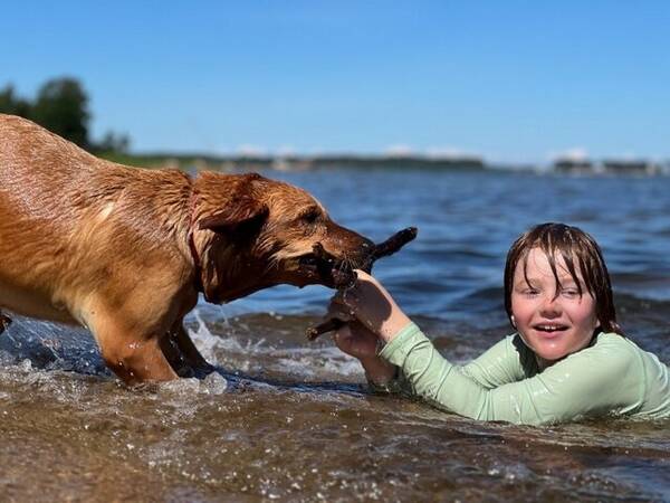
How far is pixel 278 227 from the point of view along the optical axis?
5629mm

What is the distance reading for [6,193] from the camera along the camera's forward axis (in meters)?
5.54

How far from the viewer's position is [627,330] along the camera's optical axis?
31.8 ft

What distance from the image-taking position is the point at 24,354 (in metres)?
6.82

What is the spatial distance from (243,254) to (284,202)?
39cm

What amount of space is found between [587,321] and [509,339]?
34.4 inches

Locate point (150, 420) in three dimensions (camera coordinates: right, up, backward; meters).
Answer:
(-0.96, -0.88, -4.98)

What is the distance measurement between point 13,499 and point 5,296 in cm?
208

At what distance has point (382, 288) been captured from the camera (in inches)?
223

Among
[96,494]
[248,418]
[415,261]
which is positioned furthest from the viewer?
[415,261]

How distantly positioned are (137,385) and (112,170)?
4.26 feet

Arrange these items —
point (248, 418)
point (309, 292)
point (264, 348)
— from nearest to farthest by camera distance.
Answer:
point (248, 418) < point (264, 348) < point (309, 292)

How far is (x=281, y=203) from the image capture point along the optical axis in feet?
18.6

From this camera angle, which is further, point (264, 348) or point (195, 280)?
point (264, 348)

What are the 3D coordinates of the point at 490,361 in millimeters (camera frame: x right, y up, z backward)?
(1002, -708, -6172)

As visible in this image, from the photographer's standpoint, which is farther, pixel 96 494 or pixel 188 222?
pixel 188 222

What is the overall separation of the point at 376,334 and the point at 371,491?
1.70 meters

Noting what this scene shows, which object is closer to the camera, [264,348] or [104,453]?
[104,453]

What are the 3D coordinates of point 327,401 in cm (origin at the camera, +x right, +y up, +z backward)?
(-4, -88, -560)

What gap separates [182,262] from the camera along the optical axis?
5.52 m

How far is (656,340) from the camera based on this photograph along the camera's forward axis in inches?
363

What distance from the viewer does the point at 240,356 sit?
791 cm

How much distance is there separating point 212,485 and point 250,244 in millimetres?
1818
